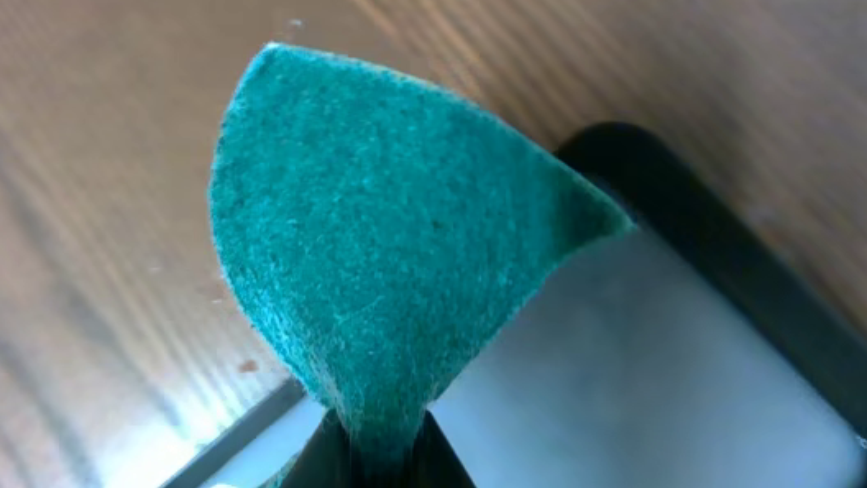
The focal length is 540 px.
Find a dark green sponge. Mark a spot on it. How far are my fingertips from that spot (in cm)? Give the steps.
Where the fingertips would meet: pixel (373, 437), depth ≈ 9.5 cm
Dark green sponge: pixel (398, 216), depth ≈ 8.4 cm
Forward = object depth - fingertip depth = 8.4 - 9.5 = -1.1 cm
Right of the fingertips ≈ 0.4 cm
Down from the fingertips ≈ -3.9 cm
Distance = √(forward² + right² + down²) = √((-1.1)² + 0.4² + (-3.9)²) = 4.1 cm
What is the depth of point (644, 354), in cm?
22.2
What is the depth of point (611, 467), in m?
0.216
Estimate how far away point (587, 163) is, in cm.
22.6
